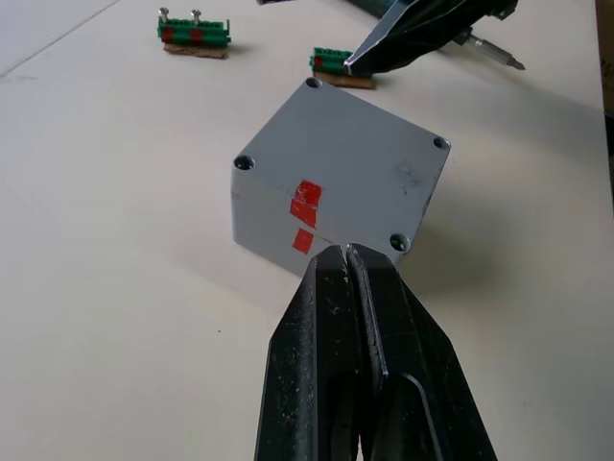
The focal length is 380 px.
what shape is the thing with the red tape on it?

It's a box with a roughly square top.

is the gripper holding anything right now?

No, it doesn't look like the gripper is holding anything.

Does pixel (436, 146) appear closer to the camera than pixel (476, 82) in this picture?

Yes

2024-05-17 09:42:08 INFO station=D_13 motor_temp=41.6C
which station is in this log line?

The station is D_13.

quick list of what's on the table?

grey box with red tape, two green terminal-like blocks, a tool with a metal tip

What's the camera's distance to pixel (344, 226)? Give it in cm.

14.4 cm

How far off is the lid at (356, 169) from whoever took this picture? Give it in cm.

15.8 cm

